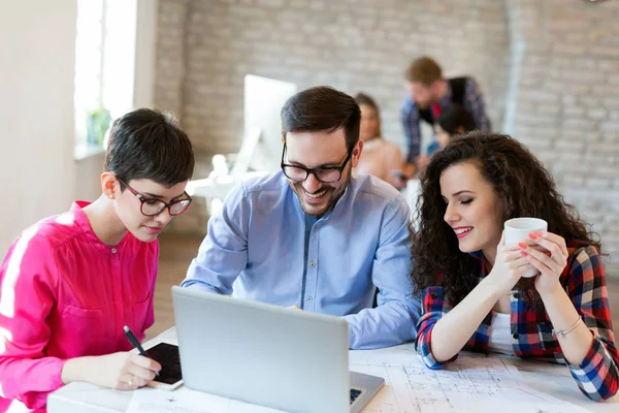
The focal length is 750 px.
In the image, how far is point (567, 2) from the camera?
627cm

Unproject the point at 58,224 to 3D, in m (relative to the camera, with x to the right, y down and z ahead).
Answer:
(-0.59, 0.04, 1.77)

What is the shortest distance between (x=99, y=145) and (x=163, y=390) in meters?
4.07

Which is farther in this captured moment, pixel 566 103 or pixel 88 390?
pixel 566 103

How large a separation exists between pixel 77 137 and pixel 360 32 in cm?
269

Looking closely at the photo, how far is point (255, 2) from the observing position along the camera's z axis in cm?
656

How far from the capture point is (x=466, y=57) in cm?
673

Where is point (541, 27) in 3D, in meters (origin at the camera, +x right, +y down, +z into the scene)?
(1.95, -1.50, 6.32)

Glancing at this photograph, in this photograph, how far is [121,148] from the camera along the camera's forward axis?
5.85 ft

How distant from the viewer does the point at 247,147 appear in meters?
5.20

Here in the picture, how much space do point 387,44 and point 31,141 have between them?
12.1 ft

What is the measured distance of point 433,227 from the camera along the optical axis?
2.01 meters

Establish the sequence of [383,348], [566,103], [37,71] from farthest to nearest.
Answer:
[566,103]
[37,71]
[383,348]

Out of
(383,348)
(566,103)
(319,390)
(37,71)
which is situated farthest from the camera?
(566,103)

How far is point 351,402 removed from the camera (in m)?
1.52

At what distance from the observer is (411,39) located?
262 inches

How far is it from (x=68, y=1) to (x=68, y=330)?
2943 millimetres

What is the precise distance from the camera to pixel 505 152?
190 cm

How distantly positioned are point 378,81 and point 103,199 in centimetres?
510

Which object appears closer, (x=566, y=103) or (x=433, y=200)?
(x=433, y=200)

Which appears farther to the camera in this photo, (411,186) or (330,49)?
(330,49)

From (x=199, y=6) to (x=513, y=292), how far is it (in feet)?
17.3

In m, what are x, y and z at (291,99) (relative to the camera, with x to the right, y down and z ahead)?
(-0.05, -0.30, 2.12)
